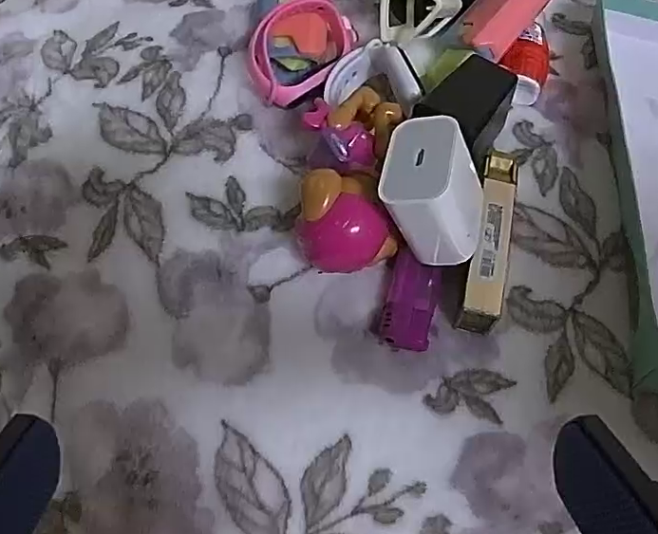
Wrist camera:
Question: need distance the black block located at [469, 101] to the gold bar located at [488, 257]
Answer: About 7.0cm

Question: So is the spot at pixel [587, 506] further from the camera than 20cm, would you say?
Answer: No

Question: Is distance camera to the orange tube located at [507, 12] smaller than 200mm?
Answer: No

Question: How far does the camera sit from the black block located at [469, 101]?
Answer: About 24.2cm

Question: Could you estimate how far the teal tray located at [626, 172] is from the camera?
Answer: About 24.0cm

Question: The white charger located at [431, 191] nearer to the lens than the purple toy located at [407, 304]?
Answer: Yes

